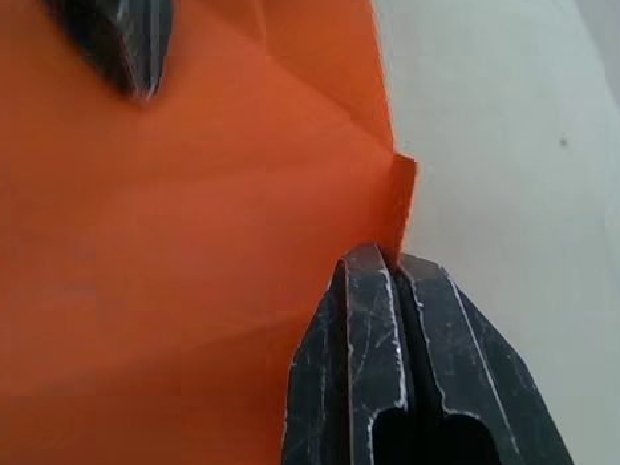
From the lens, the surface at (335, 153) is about 4.9 in away.
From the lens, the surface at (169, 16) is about 4.6 in away.
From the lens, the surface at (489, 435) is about 2.2 in away.
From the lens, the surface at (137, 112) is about 4.7 in away.
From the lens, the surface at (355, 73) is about 5.5 in away.
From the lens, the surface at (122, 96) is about 4.7 in away.
